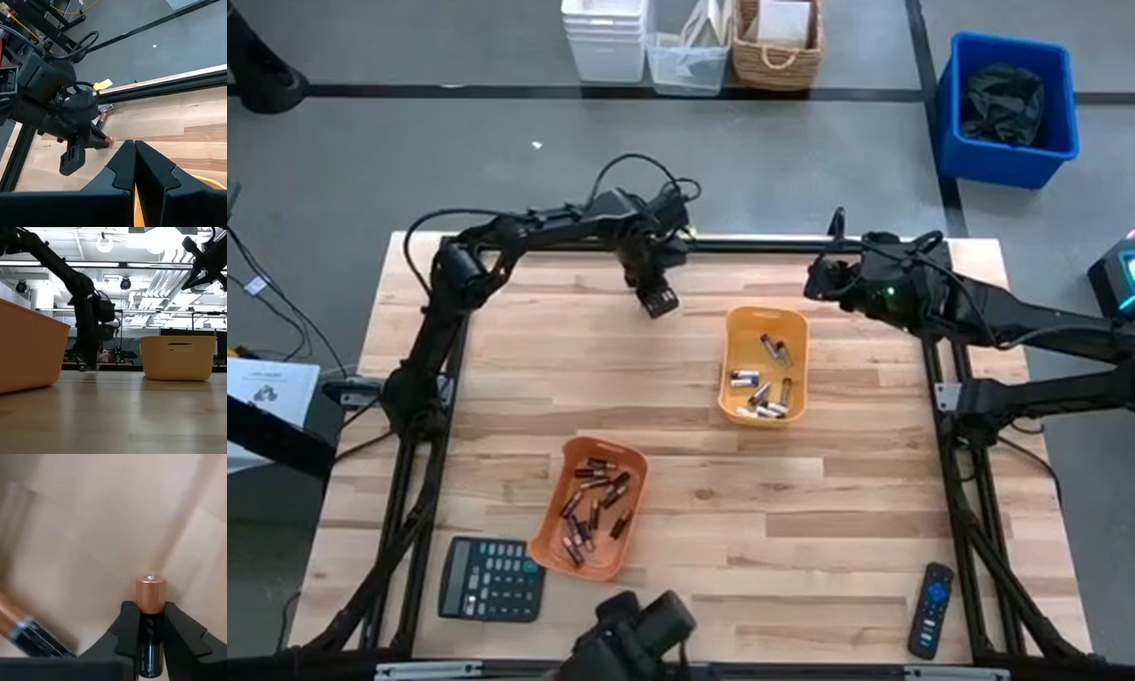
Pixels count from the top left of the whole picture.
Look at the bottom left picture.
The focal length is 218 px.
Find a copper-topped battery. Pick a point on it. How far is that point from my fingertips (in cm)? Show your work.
Where the fingertips would meet: at (153, 614), depth ≈ 11.0 cm
Copper-topped battery: at (150, 597), depth ≈ 9.3 cm
Ahead = object depth − fingertip depth = 9.3 − 11.0 = -1.7 cm
Right of the fingertips ≈ -0.3 cm
Down from the fingertips ≈ -1.0 cm
Total distance = √(ahead² + right² + down²) = √((-1.7)² + (-0.3)² + (-1.0)²) = 2.0 cm
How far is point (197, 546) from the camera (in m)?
0.098
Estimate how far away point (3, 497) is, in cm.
8.5
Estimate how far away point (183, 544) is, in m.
0.097
